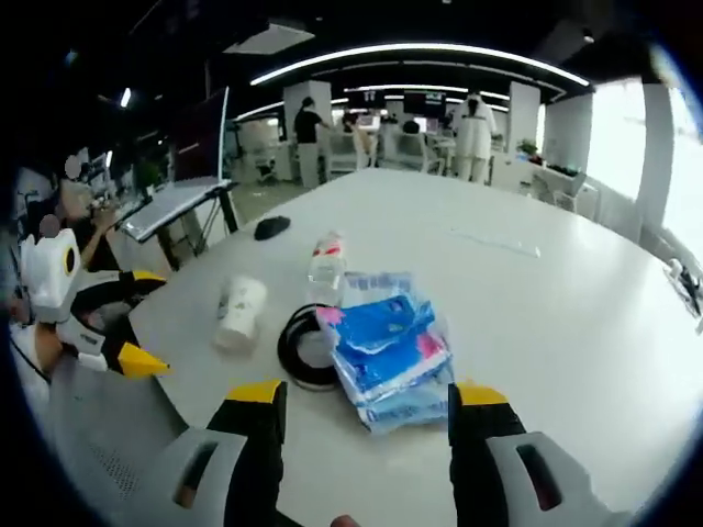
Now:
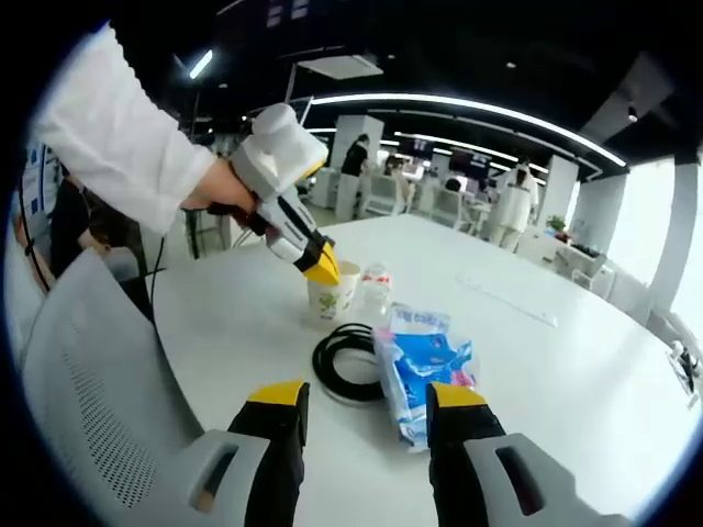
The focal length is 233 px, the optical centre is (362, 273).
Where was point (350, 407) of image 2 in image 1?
[317, 393]
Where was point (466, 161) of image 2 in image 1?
[420, 102]
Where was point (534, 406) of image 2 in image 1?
[522, 355]
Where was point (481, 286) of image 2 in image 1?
[450, 227]
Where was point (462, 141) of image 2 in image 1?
[414, 83]
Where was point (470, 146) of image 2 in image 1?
[423, 86]
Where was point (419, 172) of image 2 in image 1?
[375, 123]
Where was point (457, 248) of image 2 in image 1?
[423, 193]
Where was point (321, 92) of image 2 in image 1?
[257, 71]
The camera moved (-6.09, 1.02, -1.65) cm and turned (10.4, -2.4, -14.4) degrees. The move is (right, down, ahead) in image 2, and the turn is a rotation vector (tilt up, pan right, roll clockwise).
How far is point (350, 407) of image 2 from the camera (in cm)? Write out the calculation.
Match in image 1: (317, 393)
Lens distortion: too large to triangulate
Estimated depth ≈ 21.6 cm
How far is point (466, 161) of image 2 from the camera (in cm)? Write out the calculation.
Match in image 1: (420, 102)
Lens distortion: too large to triangulate
Estimated depth ≈ 283.5 cm
